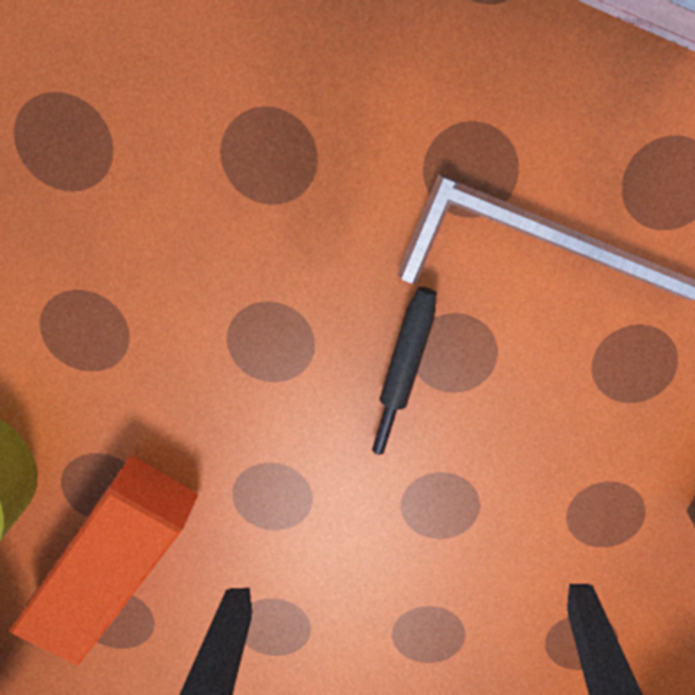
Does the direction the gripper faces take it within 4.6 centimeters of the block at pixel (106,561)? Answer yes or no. no
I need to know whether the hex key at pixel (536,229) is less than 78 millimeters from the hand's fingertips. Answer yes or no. no
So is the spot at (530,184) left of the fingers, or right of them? right
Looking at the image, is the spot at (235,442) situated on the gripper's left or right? left
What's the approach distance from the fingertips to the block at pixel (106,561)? 0.06 meters
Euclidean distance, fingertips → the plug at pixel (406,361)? 0.07 meters
